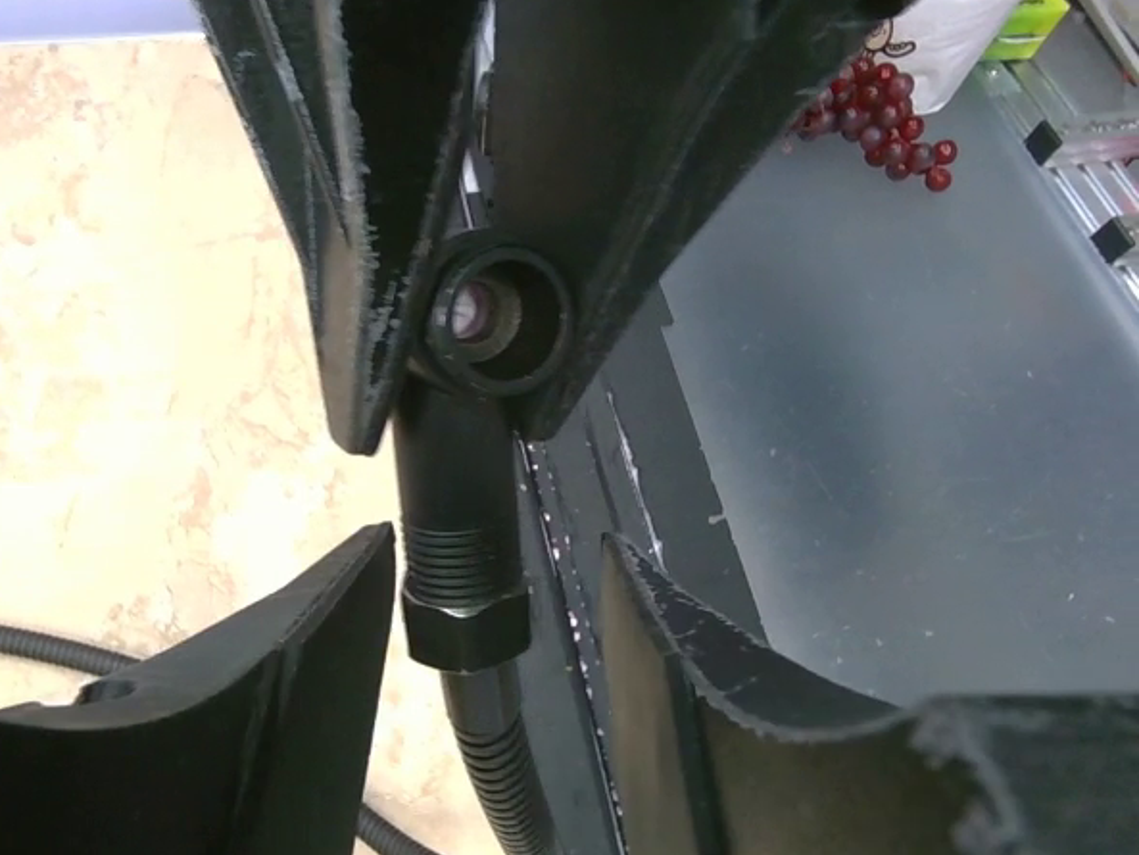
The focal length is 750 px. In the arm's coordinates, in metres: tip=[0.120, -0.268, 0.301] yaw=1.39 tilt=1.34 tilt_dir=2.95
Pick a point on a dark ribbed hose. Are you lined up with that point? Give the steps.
Dark ribbed hose: at (394, 848)
Going straight down, the gripper lands at: (495, 546)
Gap right in the picture ≈ -0.039 m
Gap up in the picture ≈ -0.057 m
Picture right, in the arm's axes = (cos(yaw), sin(yaw)) = (cos(1.39), sin(1.39)) = (0.180, 0.984)
Picture up, in the arm's axes = (-sin(yaw), cos(yaw)) = (-0.984, 0.180)
Move = gap right * picture right + gap up * picture up = -0.039 * (0.180, 0.984) + (-0.057) * (-0.984, 0.180) = (0.049, -0.049) m
Target = tip + move = (0.120, -0.268) + (0.049, -0.049) = (0.169, -0.317) m
Distance to move = sqrt(0.049^2 + (-0.049)^2) = 0.069 m
Lined up (within 0.02 m)? 0.069 >= 0.02, so no
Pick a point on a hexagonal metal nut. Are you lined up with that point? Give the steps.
Hexagonal metal nut: at (454, 638)
Going straight down, the gripper lands at: (495, 546)
Gap right in the picture ≈ -0.006 m
Gap up in the picture ≈ -0.021 m
Picture right, in the arm's axes = (cos(yaw), sin(yaw)) = (cos(1.39), sin(1.39)) = (0.180, 0.984)
Picture up, in the arm's axes = (-sin(yaw), cos(yaw)) = (-0.984, 0.180)
Move = gap right * picture right + gap up * picture up = -0.006 * (0.180, 0.984) + (-0.021) * (-0.984, 0.180) = (0.020, -0.010) m
Target = tip + move = (0.120, -0.268) + (0.020, -0.010) = (0.140, -0.278) m
Distance to move = sqrt(0.020^2 + (-0.010)^2) = 0.022 m
Lined up (within 0.02 m)? 0.022 >= 0.02, so no
